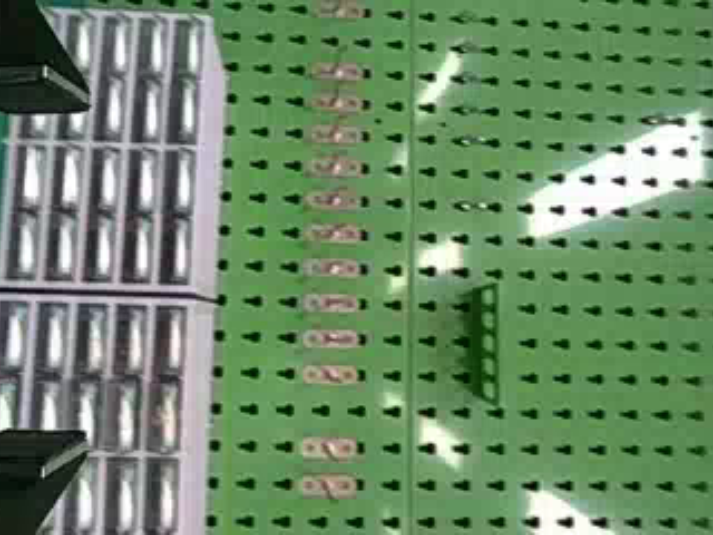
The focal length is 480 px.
**distance from camera to the surface at (524, 203)? Roughly is fine.**
74 centimeters

**distance from camera to the surface at (486, 25)? Roughly is fine.**
77 centimeters

**distance from camera to the surface at (159, 469)? Roughly is fine.**
48 centimeters

**distance from camera to the surface at (607, 284)? Roughly is fine.**
74 centimeters

**distance from camera to the surface at (395, 206)? Roughly is fine.**
73 centimeters

**distance from camera to the surface at (457, 67)? Roughly is fine.**
75 centimeters

